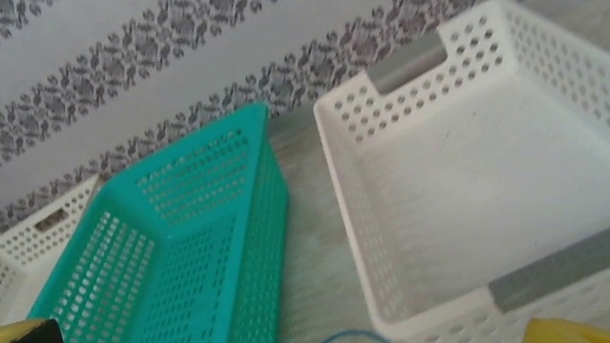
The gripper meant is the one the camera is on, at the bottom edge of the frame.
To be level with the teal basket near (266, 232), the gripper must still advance 0.287 m.
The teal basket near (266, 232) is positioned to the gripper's left.
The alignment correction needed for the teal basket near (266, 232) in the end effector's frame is 0.021 m left and 0.166 m down.
